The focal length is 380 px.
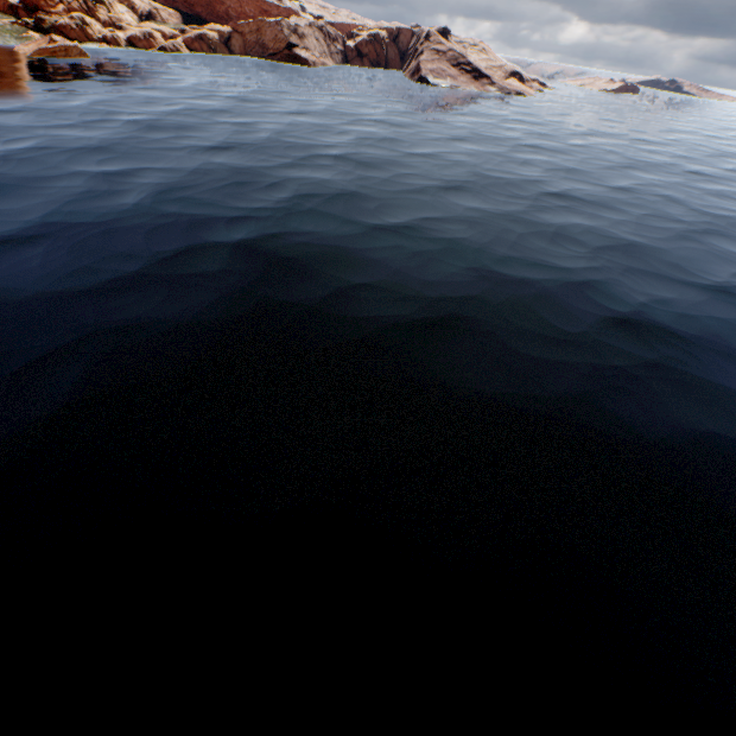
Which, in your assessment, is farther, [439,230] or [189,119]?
[189,119]

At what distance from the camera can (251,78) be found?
65.7 metres

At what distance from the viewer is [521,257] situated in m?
22.5

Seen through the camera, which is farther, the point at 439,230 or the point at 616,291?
the point at 439,230

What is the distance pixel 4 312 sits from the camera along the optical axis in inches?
552

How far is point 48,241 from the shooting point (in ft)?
59.5

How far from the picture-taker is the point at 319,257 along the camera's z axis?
782 inches

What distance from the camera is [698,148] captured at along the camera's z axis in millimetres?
60818

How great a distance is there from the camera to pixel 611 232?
27.4m

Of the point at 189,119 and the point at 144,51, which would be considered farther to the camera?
the point at 144,51

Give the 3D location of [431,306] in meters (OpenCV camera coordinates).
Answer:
(2.91, -2.81, 17.37)

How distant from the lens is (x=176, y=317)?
14.8m

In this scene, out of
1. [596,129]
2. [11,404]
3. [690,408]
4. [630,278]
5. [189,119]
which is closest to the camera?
[11,404]

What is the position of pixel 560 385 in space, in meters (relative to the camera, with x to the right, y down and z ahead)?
(7.26, 0.64, 14.27)

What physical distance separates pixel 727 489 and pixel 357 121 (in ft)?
169

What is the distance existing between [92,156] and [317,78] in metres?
64.3

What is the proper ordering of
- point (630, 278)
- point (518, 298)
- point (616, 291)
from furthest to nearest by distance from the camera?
point (630, 278) > point (616, 291) > point (518, 298)

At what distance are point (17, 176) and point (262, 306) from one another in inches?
826

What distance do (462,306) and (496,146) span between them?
38.2 meters

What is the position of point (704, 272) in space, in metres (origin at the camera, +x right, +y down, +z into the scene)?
(21.06, -5.99, 23.71)

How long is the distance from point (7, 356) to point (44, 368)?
4.76 feet

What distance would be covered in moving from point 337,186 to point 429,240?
990 cm

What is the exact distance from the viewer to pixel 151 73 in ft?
193
